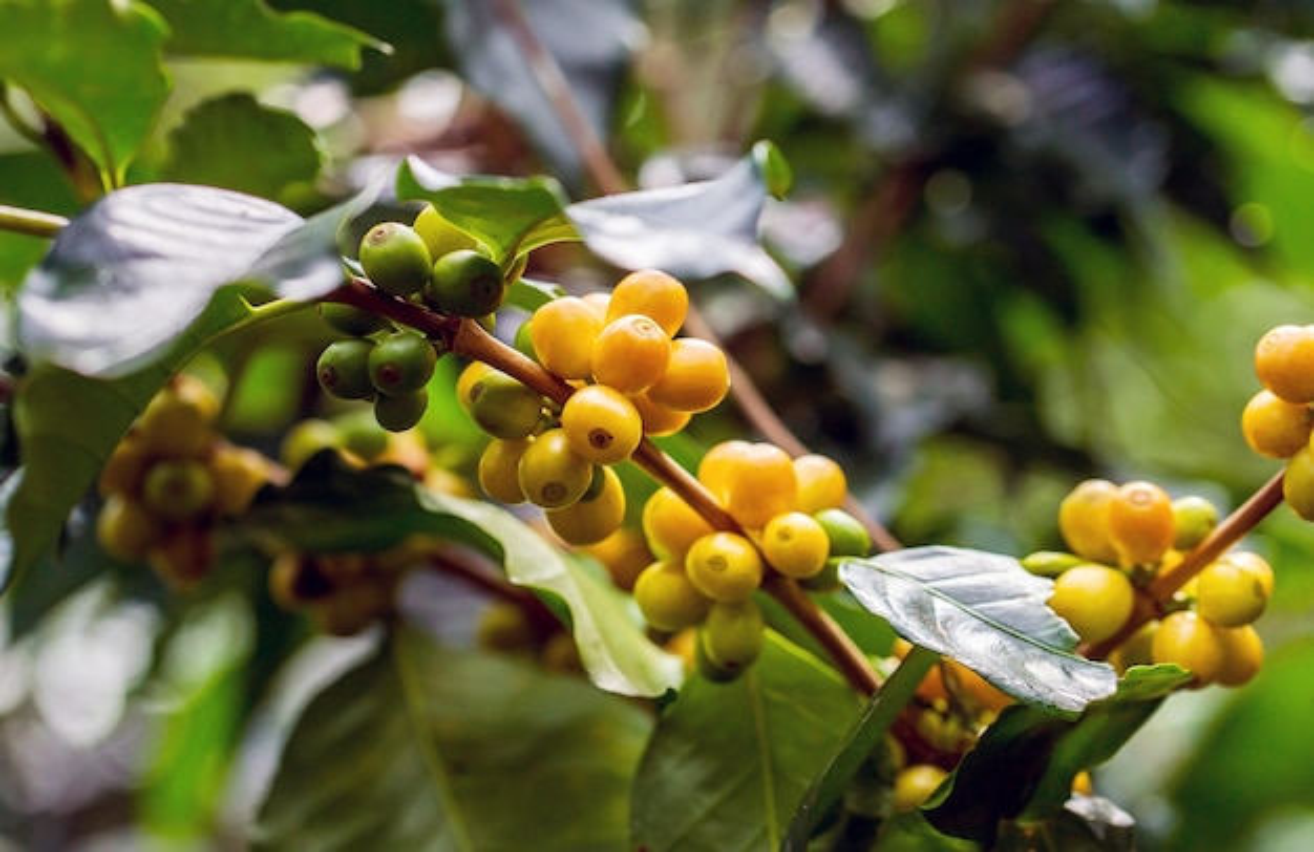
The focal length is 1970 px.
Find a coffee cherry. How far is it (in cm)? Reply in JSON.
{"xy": [1092, 601], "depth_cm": 33.4}
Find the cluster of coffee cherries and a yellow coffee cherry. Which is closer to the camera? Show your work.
Cluster of coffee cherries: pixel (599, 401), depth: about 30.9 cm
Yellow coffee cherry: pixel (1088, 521), depth: about 34.8 cm
Depths: 30.9 < 34.8
Closer: cluster of coffee cherries
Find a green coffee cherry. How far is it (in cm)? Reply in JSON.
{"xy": [464, 284], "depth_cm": 30.6}
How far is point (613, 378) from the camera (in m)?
0.314
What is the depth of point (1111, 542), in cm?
34.4
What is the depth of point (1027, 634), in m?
0.314
